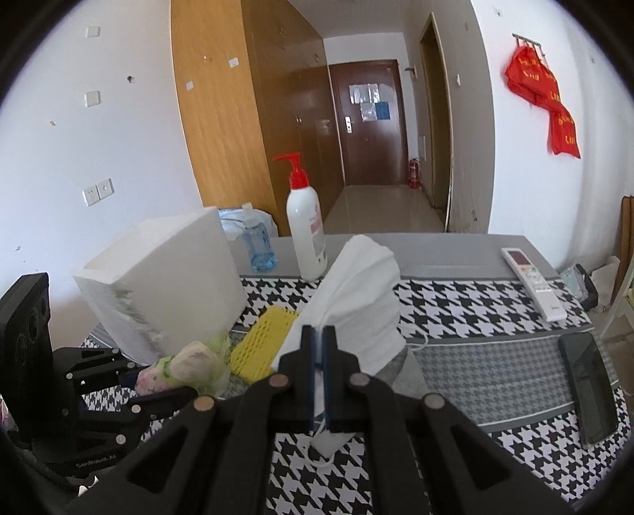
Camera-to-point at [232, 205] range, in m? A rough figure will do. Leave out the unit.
1.5
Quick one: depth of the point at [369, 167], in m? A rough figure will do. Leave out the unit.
3.5
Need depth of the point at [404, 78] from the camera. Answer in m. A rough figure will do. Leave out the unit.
2.5
